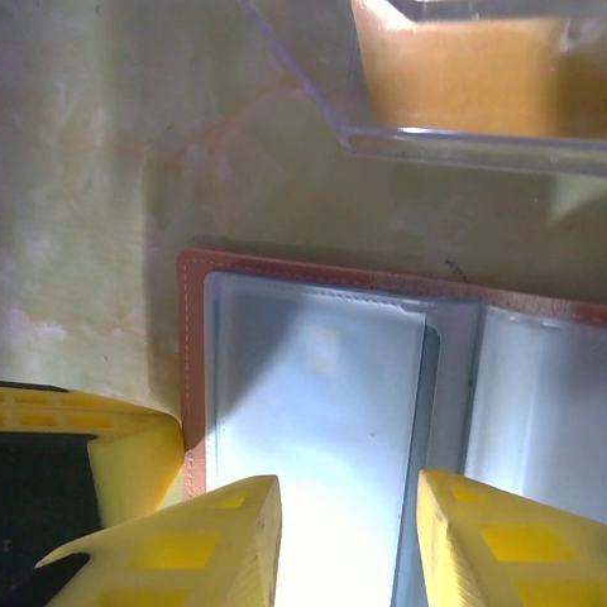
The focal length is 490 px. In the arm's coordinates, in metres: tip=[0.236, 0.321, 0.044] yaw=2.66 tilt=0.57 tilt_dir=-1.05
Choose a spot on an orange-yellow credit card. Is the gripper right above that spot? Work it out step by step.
Orange-yellow credit card: pixel (476, 63)
Spot straight below the gripper: (389, 456)
Offset right in the image ≈ 0.016 m
Offset up in the image ≈ 0.083 m
Image right, in the arm's axes = (cos(yaw), sin(yaw)) = (cos(2.66), sin(2.66)) = (-0.886, 0.463)
Image up, in the arm's axes = (-sin(yaw), cos(yaw)) = (-0.463, -0.886)
Move = offset right × image right + offset up × image up = 0.016 × (-0.886, 0.463) + 0.083 × (-0.463, -0.886) = (-0.053, -0.066) m
Goal = tip + move = (0.236, 0.321) + (-0.053, -0.066) = (0.183, 0.255) m
Length of the move = √((-0.053)² + (-0.066)²) = 0.085 m
Lined up (within 0.02 m)? 0.085 ≥ 0.02, so no
